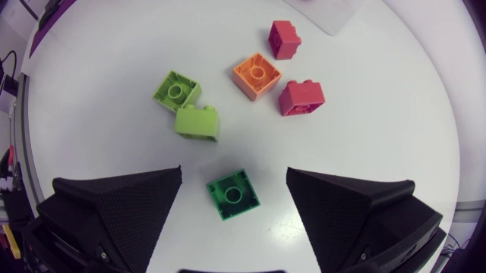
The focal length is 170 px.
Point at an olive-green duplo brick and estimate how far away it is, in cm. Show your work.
Pixel: (196, 120)
Edges: (175, 119), (219, 124)
Size in pixels = √((219 − 175)² + (124 − 119)²) = 44 px
Physical size ≈ 3.4 cm
Distance = focal length × physical size ÷ size in pixels = 170 × 3.4 ÷ 44 = 13.1 cm
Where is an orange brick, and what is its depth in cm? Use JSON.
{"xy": [257, 76], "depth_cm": 15.5}
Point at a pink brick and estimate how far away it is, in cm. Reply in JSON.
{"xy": [284, 41], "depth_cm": 14.5}
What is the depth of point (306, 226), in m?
0.077
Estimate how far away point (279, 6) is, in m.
0.197
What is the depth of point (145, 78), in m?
0.166
